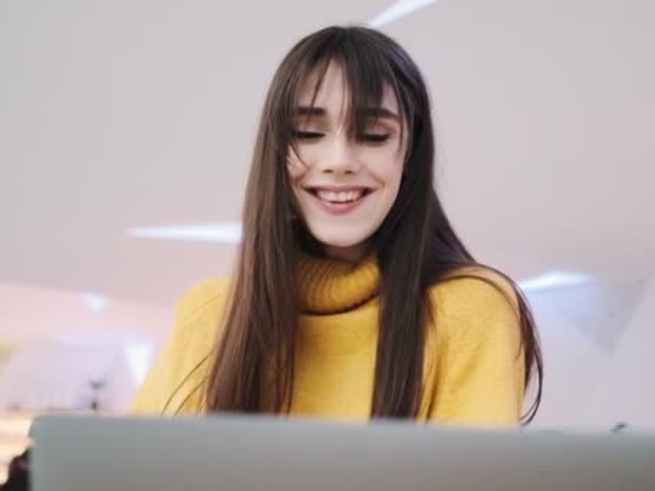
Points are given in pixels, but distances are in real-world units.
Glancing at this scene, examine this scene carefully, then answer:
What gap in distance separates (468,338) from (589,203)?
604 centimetres

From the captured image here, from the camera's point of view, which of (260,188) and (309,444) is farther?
(260,188)

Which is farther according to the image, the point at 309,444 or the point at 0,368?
the point at 0,368

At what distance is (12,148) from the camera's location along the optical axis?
19.7ft

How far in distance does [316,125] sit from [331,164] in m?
0.05

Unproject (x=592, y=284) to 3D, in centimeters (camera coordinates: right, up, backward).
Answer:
(252, -38, -1009)

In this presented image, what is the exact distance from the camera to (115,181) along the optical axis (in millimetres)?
6380

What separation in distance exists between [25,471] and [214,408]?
473 cm

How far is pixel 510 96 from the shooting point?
18.6 feet

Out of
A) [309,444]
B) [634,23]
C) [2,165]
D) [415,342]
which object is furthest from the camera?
[2,165]

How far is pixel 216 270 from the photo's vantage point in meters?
8.27

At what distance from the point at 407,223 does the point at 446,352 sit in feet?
0.59

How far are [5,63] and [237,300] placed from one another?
4.49 meters

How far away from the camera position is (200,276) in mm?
8379

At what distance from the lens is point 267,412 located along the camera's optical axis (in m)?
1.27

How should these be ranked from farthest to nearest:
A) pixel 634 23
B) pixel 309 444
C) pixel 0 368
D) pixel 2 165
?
1. pixel 0 368
2. pixel 2 165
3. pixel 634 23
4. pixel 309 444

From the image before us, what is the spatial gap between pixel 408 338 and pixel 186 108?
4.72 metres

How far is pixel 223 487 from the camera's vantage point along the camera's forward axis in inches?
23.5

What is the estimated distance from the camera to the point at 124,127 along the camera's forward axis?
5.90 m

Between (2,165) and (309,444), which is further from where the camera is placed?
(2,165)

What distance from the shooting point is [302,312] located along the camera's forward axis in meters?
1.30

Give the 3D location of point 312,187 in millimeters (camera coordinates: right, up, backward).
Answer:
(-18, 69, -1273)

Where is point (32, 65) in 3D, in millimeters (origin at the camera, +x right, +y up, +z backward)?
(-1478, 903, -5415)
